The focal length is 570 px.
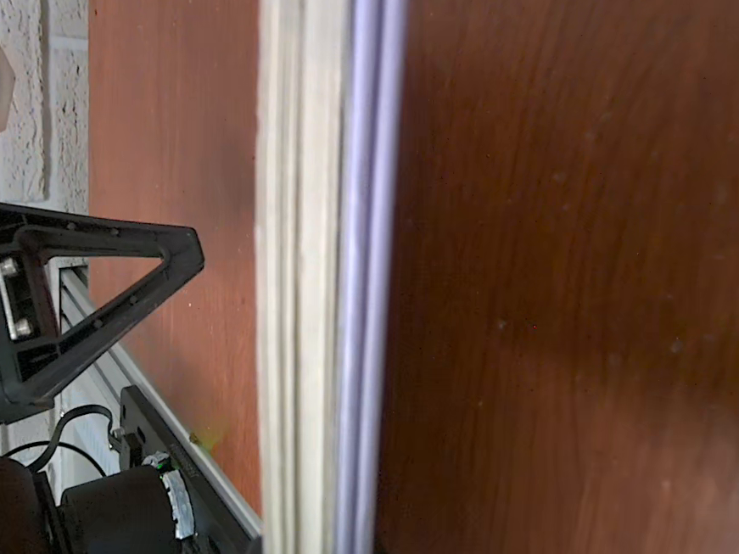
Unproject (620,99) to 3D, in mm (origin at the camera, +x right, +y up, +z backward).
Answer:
(55, 37, -129)

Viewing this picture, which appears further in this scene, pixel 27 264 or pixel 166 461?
pixel 166 461

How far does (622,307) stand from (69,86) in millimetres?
540

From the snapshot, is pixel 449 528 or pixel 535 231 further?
pixel 449 528

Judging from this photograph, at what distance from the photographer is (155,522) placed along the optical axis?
0.321m

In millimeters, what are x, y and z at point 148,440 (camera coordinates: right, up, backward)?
(-145, -98, -364)

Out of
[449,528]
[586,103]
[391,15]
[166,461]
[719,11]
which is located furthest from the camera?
[166,461]

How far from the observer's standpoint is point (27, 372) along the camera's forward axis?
19.1 centimetres

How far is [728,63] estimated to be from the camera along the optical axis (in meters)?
0.114

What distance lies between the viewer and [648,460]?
0.439 feet

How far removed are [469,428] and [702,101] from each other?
9.7 cm

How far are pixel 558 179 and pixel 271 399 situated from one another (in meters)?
0.104

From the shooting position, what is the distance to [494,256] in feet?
0.517

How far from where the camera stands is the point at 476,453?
0.554 feet

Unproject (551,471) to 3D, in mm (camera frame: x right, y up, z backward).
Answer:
(45, -45, -152)

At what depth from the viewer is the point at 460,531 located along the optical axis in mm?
177

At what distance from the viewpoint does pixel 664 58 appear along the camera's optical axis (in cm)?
12.2

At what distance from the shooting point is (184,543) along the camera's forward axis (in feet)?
1.081

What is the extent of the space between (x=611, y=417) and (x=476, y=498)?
0.050 metres

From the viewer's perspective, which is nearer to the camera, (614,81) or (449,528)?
(614,81)

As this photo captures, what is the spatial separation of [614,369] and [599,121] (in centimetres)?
5.3

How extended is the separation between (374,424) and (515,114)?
0.108 m

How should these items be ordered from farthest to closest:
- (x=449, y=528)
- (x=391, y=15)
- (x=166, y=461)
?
(x=166, y=461)
(x=449, y=528)
(x=391, y=15)
